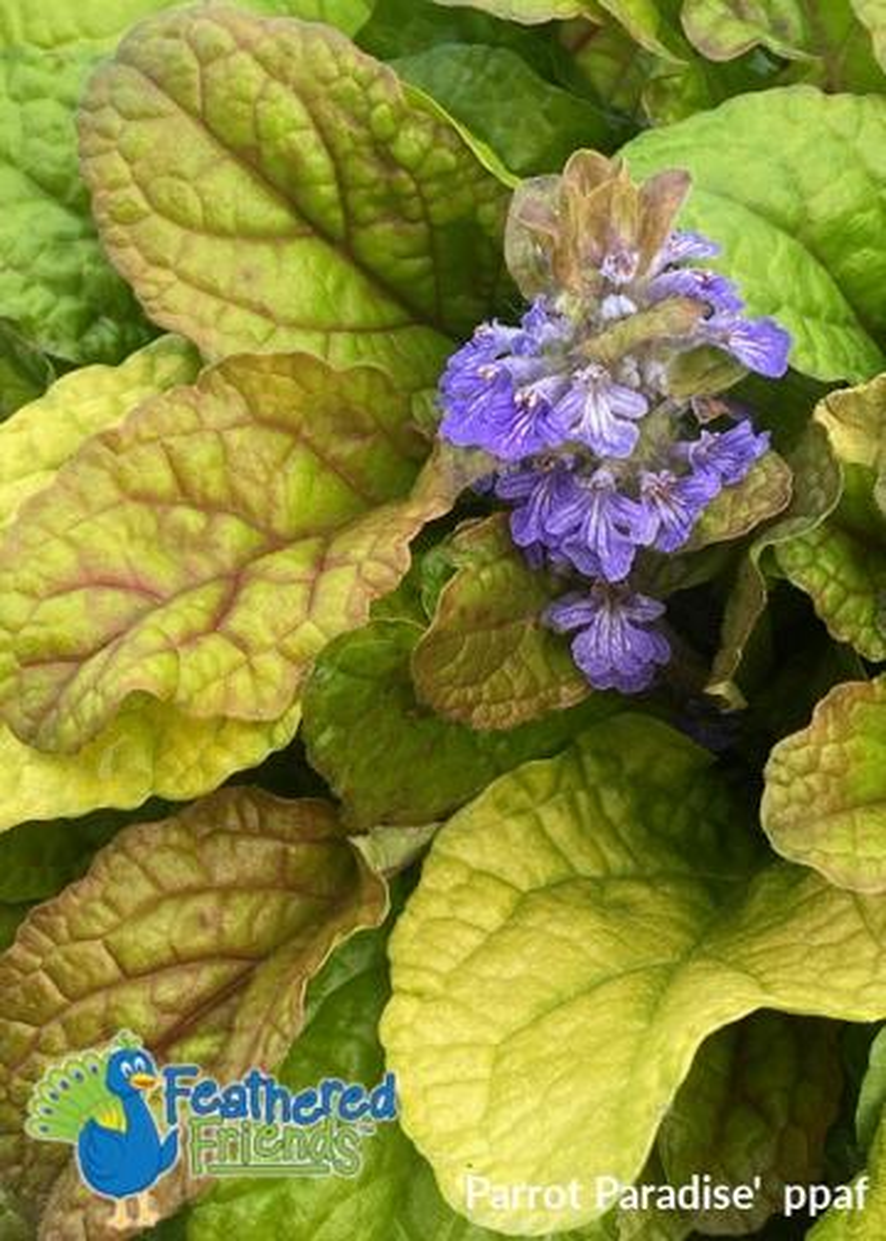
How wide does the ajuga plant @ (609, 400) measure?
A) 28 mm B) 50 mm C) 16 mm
B) 50 mm
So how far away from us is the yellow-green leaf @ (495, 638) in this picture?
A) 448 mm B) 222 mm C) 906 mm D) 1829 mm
A) 448 mm
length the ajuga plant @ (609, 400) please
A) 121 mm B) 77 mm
B) 77 mm
